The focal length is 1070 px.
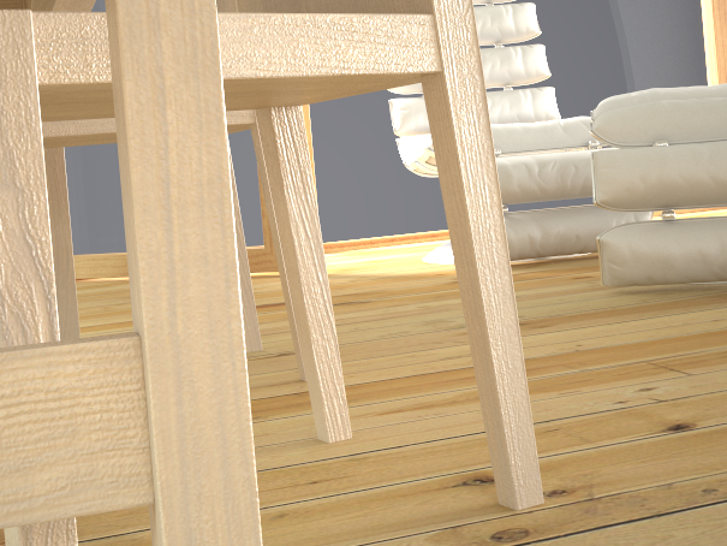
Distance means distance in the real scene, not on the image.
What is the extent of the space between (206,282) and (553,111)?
312 cm

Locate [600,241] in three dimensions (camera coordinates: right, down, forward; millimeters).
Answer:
(487, -68, 2258)

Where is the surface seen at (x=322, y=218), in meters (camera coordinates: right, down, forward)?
(-0.15, -0.20, 3.93)

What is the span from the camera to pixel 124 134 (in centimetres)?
56

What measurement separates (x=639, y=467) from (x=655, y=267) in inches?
47.6

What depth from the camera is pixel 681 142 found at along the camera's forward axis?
7.55 feet

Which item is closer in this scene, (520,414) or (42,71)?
(42,71)

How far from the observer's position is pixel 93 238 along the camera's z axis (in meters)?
3.44

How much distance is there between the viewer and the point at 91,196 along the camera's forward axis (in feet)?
11.2

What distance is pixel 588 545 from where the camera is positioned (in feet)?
2.90

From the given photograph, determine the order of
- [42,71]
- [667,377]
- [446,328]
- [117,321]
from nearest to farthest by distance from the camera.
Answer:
[42,71] → [667,377] → [446,328] → [117,321]

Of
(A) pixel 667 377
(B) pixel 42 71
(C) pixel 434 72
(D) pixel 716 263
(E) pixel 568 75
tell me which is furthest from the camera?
(E) pixel 568 75

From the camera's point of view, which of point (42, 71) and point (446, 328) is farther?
point (446, 328)

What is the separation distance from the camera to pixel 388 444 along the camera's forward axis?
4.01ft

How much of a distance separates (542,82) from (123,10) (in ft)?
12.6

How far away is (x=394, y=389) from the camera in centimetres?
151

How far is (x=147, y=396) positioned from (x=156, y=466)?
0.04 m

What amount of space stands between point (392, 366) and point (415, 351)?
12 cm

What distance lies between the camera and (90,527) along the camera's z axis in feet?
3.27

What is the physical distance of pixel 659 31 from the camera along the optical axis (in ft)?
14.5

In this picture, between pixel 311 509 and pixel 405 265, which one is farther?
pixel 405 265

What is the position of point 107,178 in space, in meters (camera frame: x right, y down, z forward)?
(-0.83, -0.30, 3.39)

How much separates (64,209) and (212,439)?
1.50 metres
